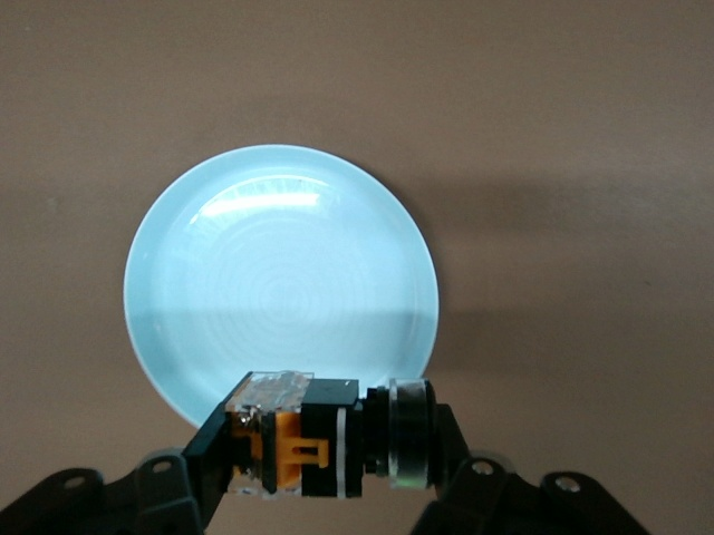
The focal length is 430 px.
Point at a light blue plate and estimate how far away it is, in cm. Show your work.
Position in the image: (276, 261)
Edge pixels: (125, 306), (425, 245)
Span in the image = sqrt((425 - 125)^2 + (306 - 245)^2) = 306 px
Physical span: about 17.9 cm
Depth = focal length * physical span / span in the image = 430 * 17.9 / 306 = 25.2 cm
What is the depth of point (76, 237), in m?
0.267
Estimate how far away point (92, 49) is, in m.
0.248
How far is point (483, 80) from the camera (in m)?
0.244
